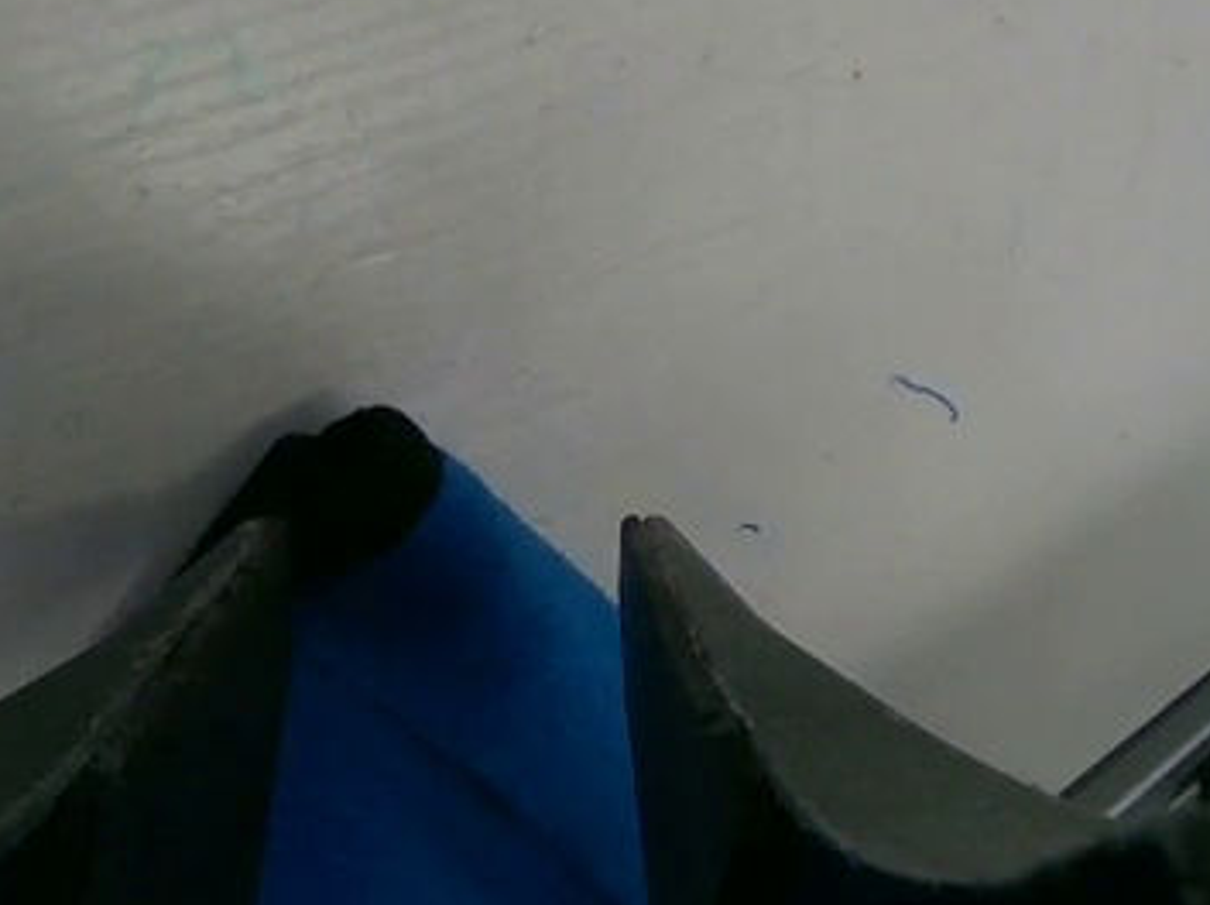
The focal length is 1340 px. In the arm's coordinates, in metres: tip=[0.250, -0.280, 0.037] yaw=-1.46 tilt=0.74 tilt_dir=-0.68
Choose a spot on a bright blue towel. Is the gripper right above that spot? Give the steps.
Bright blue towel: at (440, 851)
Spot straight below the gripper: (354, 447)
Gap right in the picture ≈ 0.005 m
Gap up in the picture ≈ -0.058 m
Picture right, in the arm's axes = (cos(yaw), sin(yaw)) = (cos(-1.46), sin(-1.46)) = (0.111, -0.994)
Picture up, in the arm's axes = (-sin(yaw), cos(yaw)) = (0.994, 0.111)
Move = gap right × picture right + gap up × picture up = 0.005 × (0.111, -0.994) + (-0.058) × (0.994, 0.111) = (-0.057, -0.011) m
New position = tip + move = (0.250, -0.280) + (-0.057, -0.011) = (0.193, -0.291) m
Length of the move = √((-0.057)² + (-0.011)²) = 0.058 m
Lined up (within 0.02 m)? 0.058 ≥ 0.02, so no
